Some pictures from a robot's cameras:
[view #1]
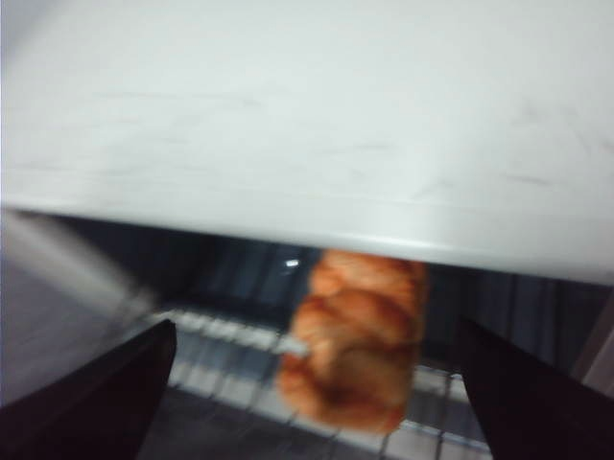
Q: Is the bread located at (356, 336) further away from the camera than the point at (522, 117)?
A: yes
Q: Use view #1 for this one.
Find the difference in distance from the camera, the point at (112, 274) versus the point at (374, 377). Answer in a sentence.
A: The point at (112, 274) is farther from the camera than the point at (374, 377) by 10.6 centimeters.
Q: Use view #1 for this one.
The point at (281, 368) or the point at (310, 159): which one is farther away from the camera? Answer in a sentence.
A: Of the point at (281, 368) and the point at (310, 159), the one farther from the camera is the point at (281, 368).
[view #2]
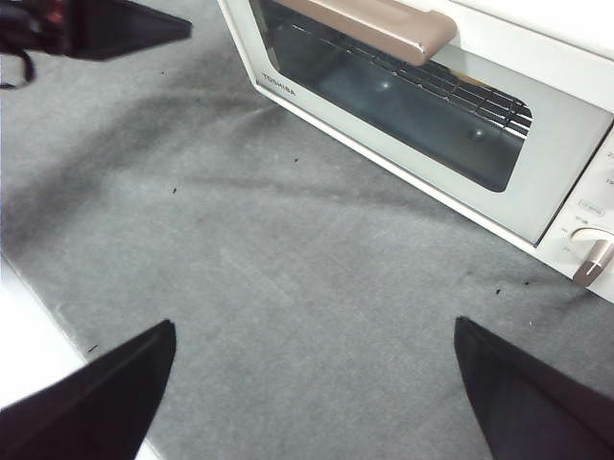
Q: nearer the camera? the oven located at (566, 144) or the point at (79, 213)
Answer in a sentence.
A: Between the oven located at (566, 144) and the point at (79, 213), the one closer to the camera is the oven located at (566, 144).
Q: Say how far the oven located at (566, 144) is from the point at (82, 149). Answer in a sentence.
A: Measured point to point, the oven located at (566, 144) and the point at (82, 149) are 46.6 centimeters apart.
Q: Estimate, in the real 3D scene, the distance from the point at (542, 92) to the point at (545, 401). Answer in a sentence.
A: The Euclidean distance from the point at (542, 92) to the point at (545, 401) measures 17.2 centimeters.
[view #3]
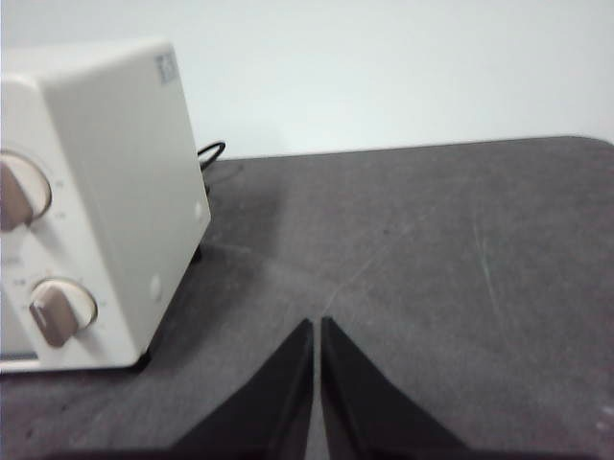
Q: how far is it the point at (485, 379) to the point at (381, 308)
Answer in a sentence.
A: The distance separating the point at (485, 379) and the point at (381, 308) is roughly 9.7 centimeters.
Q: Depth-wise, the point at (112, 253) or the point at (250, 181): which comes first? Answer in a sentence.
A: Between the point at (112, 253) and the point at (250, 181), the one that comes first in depth is the point at (112, 253).
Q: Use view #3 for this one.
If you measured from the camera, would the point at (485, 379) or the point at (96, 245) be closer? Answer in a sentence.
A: Of the two, the point at (485, 379) and the point at (96, 245), the one nearest the camera is the point at (96, 245).
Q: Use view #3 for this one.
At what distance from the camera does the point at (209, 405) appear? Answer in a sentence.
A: The point at (209, 405) lies at roughly 27.9 centimeters from the camera.
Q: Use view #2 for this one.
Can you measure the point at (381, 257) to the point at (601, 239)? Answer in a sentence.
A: The distance from the point at (381, 257) to the point at (601, 239) is 15.9 centimeters.
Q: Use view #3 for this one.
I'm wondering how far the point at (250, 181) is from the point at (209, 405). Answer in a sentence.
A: Taking depth into account, the point at (209, 405) and the point at (250, 181) are 39.8 centimeters apart.
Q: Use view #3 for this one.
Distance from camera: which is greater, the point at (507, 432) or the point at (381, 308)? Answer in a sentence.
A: In terms of distance to the camera, between the point at (507, 432) and the point at (381, 308) the larger belongs to the point at (381, 308).
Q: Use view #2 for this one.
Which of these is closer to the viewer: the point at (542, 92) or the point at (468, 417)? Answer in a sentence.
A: Of the point at (542, 92) and the point at (468, 417), the one in front from the camera's view is the point at (542, 92).
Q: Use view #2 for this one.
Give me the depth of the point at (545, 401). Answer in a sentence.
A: From the look of it, the point at (545, 401) is 8.1 centimeters from the camera.
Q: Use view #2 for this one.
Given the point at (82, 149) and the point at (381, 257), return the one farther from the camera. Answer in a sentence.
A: In terms of distance to the camera, between the point at (82, 149) and the point at (381, 257) the larger belongs to the point at (82, 149).
